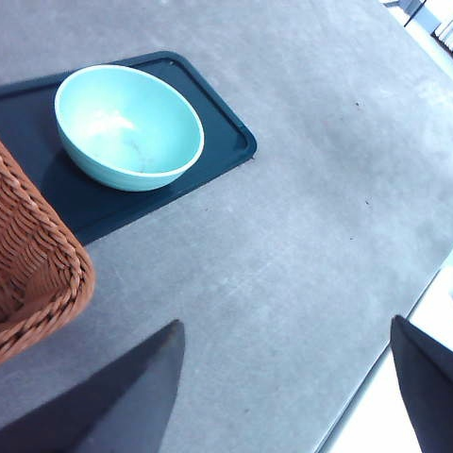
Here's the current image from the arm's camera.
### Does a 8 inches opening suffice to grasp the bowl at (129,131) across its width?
yep

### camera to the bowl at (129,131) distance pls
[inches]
The depth is 16.8 inches.

